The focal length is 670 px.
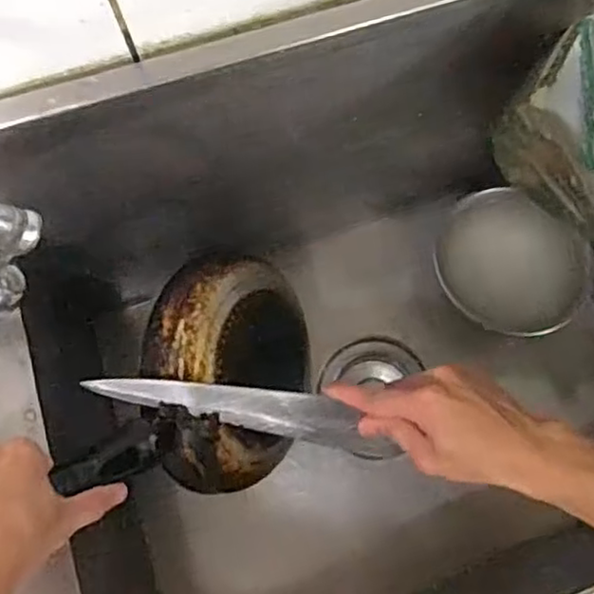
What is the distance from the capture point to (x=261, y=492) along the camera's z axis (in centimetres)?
67.1

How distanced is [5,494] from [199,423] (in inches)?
6.24

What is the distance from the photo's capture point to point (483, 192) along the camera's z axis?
64.5 cm

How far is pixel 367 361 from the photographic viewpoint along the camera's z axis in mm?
714

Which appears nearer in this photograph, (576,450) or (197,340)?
(576,450)

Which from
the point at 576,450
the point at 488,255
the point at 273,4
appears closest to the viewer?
the point at 273,4

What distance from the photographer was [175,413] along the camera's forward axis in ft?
1.662

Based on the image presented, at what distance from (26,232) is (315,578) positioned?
19.47 inches

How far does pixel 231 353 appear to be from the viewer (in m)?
0.611

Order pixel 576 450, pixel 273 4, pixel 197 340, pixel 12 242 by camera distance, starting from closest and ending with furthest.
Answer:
pixel 12 242
pixel 273 4
pixel 576 450
pixel 197 340

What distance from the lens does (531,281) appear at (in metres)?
0.677

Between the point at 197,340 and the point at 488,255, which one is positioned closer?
the point at 197,340

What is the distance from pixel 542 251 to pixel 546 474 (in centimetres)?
28.3

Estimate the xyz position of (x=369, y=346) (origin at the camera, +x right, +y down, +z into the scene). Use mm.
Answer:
(75, 48, 688)

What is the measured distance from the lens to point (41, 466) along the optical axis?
0.426m

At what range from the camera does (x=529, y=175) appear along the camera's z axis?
1.633 feet

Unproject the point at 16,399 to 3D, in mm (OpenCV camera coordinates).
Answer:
(-190, 68, 485)

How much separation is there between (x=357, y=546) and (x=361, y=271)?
0.266 m

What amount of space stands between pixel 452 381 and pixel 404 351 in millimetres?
216

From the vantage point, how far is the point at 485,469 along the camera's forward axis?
0.461 metres

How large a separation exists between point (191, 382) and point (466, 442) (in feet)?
0.656

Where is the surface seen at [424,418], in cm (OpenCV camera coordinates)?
(8.9, 8.2, 47.4)
